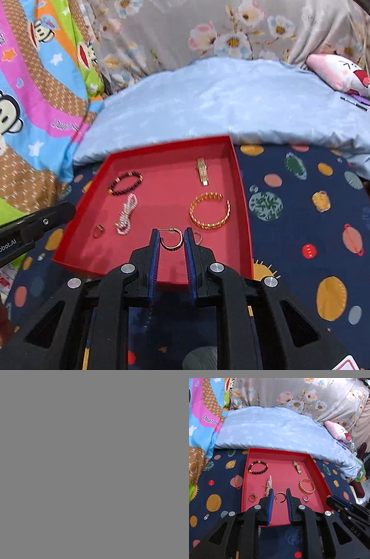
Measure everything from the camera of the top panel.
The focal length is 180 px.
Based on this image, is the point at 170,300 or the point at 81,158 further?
the point at 81,158

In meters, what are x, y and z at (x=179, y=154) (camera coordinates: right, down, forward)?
(-0.010, -0.056, 0.327)

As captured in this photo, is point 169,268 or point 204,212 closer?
point 169,268

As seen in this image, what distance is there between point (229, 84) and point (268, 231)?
580 millimetres

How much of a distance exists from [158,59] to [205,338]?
1.194 m

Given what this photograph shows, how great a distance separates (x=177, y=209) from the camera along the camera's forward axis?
10.24 inches

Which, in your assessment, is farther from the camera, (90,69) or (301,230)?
(90,69)

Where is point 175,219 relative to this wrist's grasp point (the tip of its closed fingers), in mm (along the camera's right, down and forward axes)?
(-6, 8, 120)

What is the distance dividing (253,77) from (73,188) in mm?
814

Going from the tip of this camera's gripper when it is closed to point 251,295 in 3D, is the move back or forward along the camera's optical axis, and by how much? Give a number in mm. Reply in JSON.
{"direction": "back", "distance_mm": 67}

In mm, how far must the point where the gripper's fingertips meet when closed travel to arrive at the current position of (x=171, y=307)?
96

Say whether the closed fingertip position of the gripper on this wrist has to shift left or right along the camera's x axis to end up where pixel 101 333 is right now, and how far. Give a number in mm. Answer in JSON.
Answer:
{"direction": "left", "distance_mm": 17}

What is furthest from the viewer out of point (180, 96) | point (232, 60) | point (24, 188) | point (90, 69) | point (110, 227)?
point (232, 60)

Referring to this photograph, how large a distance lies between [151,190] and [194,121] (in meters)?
0.191

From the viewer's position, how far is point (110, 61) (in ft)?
2.780

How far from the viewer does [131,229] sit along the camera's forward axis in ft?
0.815

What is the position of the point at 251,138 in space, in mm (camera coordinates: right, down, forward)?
(132, -93, 324)

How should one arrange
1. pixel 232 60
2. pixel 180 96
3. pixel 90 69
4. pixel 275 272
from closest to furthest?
1. pixel 275 272
2. pixel 180 96
3. pixel 90 69
4. pixel 232 60

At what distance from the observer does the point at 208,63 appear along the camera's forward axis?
0.829 meters

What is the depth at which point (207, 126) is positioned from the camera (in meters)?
0.355

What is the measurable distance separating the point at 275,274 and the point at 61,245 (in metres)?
0.276

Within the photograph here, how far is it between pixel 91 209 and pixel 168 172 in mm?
153

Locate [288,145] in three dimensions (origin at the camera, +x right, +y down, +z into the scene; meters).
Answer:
(0.216, -0.082, 0.316)

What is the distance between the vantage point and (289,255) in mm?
171

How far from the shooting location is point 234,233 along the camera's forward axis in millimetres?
210

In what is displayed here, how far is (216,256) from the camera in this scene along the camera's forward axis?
194 mm

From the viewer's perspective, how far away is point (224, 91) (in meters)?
0.517
